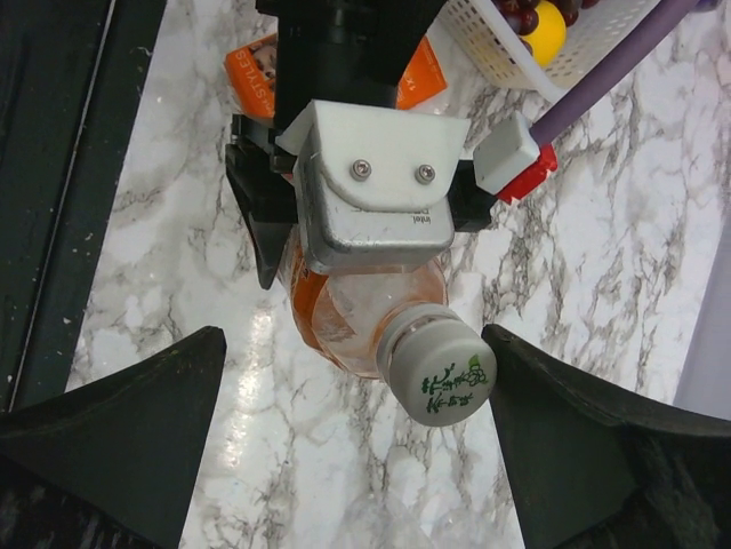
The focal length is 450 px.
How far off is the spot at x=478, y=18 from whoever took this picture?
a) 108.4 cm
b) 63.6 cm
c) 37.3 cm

c

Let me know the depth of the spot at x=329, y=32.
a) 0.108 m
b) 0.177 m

b

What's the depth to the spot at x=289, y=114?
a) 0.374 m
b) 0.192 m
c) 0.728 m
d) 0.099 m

b

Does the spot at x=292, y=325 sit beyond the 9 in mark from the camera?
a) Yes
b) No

a

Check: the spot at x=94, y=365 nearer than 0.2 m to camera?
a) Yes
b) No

b

